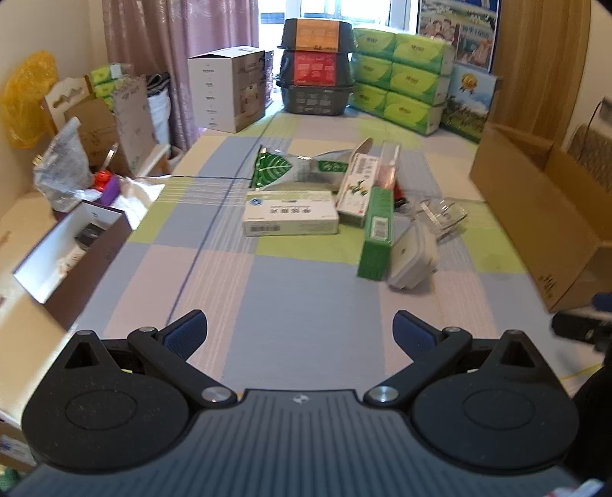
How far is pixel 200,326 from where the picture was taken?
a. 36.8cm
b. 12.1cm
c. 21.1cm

b

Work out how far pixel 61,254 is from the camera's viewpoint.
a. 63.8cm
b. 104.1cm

a

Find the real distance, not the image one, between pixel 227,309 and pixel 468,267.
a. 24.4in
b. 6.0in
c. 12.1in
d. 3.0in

c

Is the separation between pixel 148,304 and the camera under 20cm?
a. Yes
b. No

b

